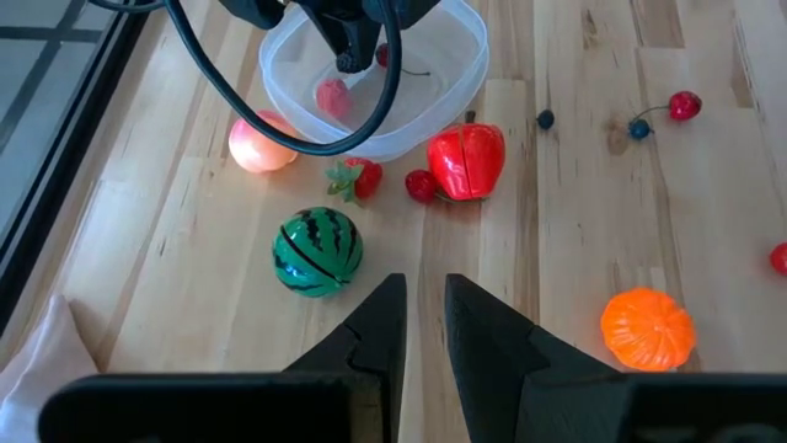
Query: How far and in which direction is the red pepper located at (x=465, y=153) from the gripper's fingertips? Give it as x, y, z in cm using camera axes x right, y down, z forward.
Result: 3.8, -7.0, 17.2
